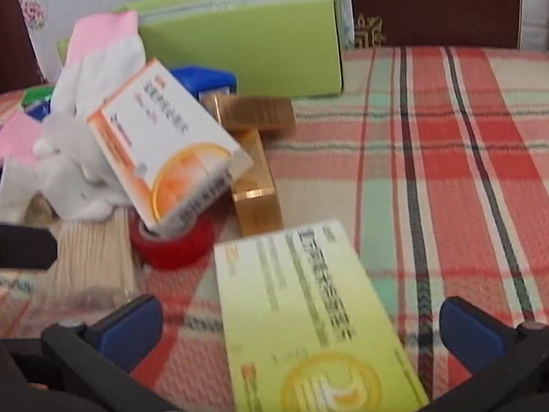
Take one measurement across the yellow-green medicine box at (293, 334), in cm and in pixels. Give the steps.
Physical span: about 6.6 cm
Endpoints: (225, 346), (389, 318)
Apparent span = sqrt((389 - 225)^2 + (346 - 318)^2) = 166 px
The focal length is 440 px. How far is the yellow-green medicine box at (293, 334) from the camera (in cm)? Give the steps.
Distance = focal length * physical span / apparent span = 440 * 6.6 / 166 = 17.5 cm
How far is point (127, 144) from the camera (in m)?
0.250
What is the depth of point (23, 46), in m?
0.565
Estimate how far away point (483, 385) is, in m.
0.066
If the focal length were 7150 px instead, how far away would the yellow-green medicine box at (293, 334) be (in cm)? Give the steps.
Distance = focal length * physical span / apparent span = 7150 * 6.6 / 166 = 284.3 cm
